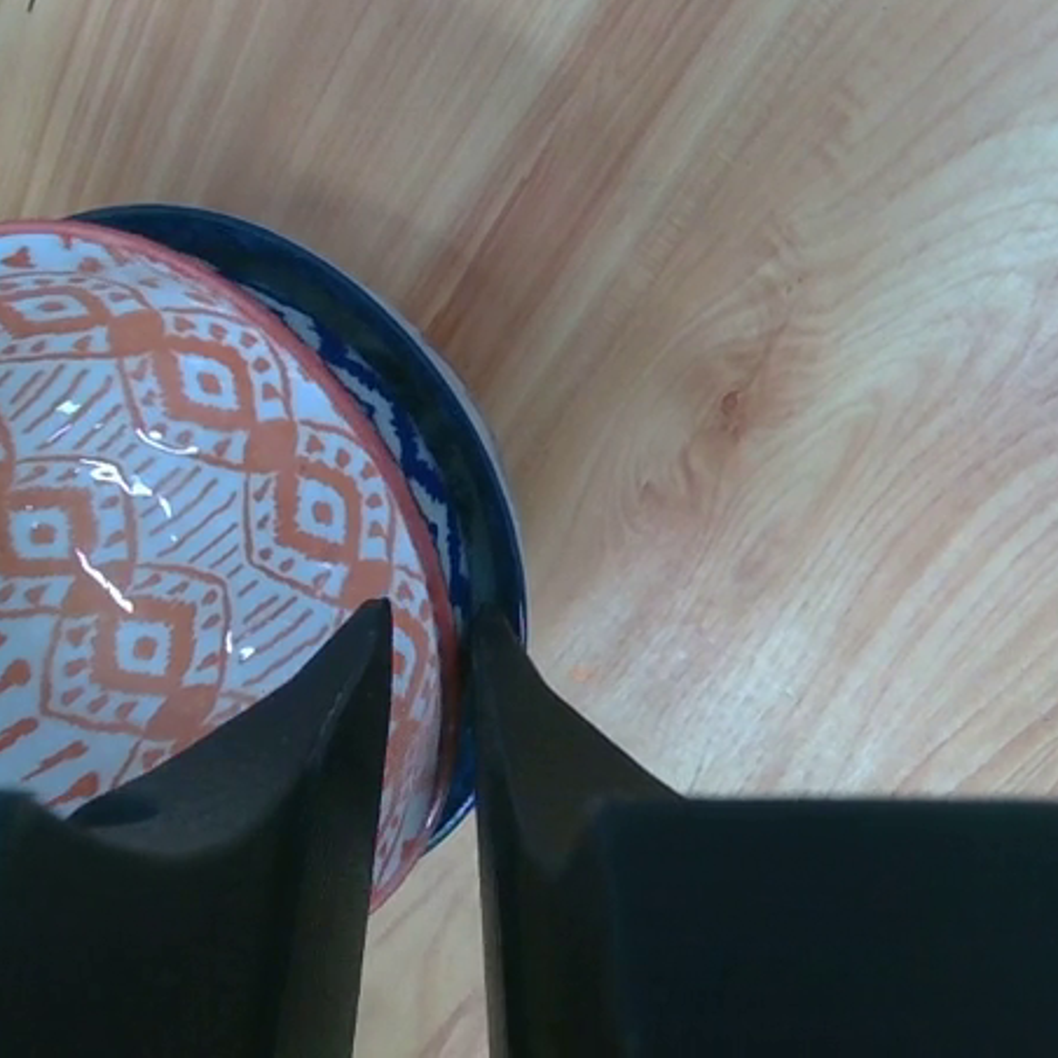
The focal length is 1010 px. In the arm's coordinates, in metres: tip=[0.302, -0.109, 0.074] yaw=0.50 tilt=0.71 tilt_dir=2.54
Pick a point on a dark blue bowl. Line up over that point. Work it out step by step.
Dark blue bowl: pixel (490, 518)
Spot straight below the gripper: (545, 523)
Error right in the picture ~ 0.005 m, after correcting for the viewing angle (in raw pixels, the point is left of the landing spot)
Error up in the picture ~ 0.013 m
Picture right, in the arm's axes = (cos(yaw), sin(yaw)) = (cos(0.50), sin(0.50)) = (0.878, 0.479)
Picture up, in the arm's axes = (-sin(yaw), cos(yaw)) = (-0.479, 0.878)
Move = error right * picture right + error up * picture up = 0.005 * (0.878, 0.479) + 0.013 * (-0.479, 0.878) = (-0.002, 0.014) m
Goal = tip + move = (0.302, -0.109) + (-0.002, 0.014) = (0.300, -0.095) m
Distance to move = sqrt((-0.002)**2 + 0.014**2) = 0.014 m
Lined up before moving (within 0.02 m)? 0.014 < 0.02, so yes
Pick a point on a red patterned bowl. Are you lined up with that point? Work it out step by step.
Red patterned bowl: pixel (71, 518)
Spot straight below the gripper: (545, 523)
Error right in the picture ~ -0.075 m
Error up in the picture ~ 0.005 m
Picture right, in the arm's axes = (cos(yaw), sin(yaw)) = (cos(0.50), sin(0.50)) = (0.878, 0.479)
Picture up, in the arm's axes = (-sin(yaw), cos(yaw)) = (-0.479, 0.878)
Move = error right * picture right + error up * picture up = -0.075 * (0.878, 0.479) + 0.005 * (-0.479, 0.878) = (-0.068, -0.032) m
Goal = tip + move = (0.302, -0.109) + (-0.068, -0.032) = (0.234, -0.141) m
Distance to move = sqrt((-0.068)**2 + (-0.032)**2) = 0.075 m
Lined up (within 0.02 m)? 0.075 >= 0.02, so no
